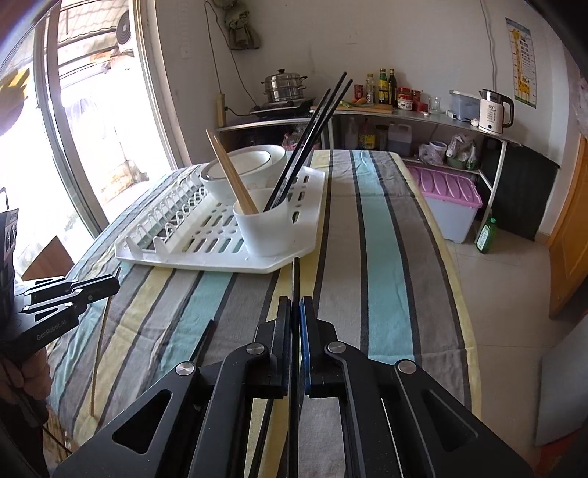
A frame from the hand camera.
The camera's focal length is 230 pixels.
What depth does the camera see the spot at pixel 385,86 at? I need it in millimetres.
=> approx. 1090 mm
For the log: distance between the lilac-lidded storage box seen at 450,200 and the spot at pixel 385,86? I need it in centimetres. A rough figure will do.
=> approx. 83 cm
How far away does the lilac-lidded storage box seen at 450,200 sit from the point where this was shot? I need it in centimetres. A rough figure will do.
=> approx. 100 cm
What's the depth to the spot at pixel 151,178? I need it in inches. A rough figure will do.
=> approx. 99 in
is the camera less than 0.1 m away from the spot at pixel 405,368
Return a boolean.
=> true
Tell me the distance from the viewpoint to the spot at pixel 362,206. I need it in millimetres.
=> approx. 353 mm
